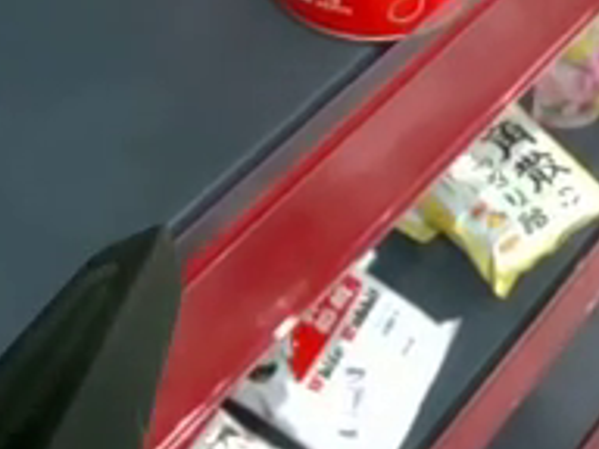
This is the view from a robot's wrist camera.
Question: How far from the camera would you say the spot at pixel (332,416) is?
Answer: I'd estimate 677mm.

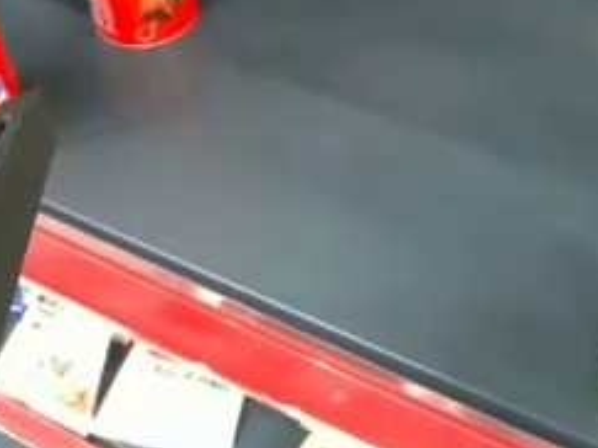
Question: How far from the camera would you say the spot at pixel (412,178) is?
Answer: I'd estimate 420mm.

